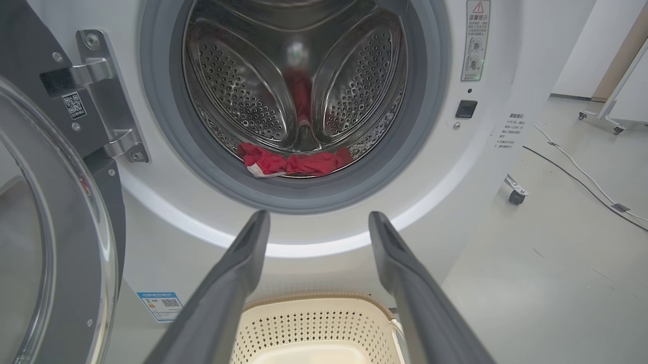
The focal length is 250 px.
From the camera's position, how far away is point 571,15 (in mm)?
223

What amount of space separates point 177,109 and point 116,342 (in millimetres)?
490

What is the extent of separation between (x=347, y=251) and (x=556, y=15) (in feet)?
1.199

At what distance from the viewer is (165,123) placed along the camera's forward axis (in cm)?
26.3

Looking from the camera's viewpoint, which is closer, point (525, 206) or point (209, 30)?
point (209, 30)

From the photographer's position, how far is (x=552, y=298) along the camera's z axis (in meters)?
0.613

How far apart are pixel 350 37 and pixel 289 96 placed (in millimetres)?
192

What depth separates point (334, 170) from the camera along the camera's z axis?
0.393 m

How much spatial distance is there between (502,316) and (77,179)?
765 mm

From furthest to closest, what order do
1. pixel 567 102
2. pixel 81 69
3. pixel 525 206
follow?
pixel 567 102
pixel 525 206
pixel 81 69

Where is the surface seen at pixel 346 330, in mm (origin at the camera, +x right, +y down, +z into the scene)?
(42, 261, 468)

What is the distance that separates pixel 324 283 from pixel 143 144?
13.32 inches

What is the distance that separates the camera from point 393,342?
38.5 centimetres

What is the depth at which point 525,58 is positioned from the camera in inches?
9.62

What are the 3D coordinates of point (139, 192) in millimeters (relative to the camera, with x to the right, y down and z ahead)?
(-228, -4, 296)

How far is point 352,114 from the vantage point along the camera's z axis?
1.993ft

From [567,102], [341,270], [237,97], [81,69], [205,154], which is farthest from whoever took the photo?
[567,102]

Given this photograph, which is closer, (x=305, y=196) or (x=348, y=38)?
(x=305, y=196)

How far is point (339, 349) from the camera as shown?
1.549 ft

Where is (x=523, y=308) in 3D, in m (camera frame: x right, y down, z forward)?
(0.486, 0.278, 0.583)

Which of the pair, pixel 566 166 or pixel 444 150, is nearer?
pixel 444 150

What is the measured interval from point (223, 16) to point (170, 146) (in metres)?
0.383

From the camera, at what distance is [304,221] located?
0.368m
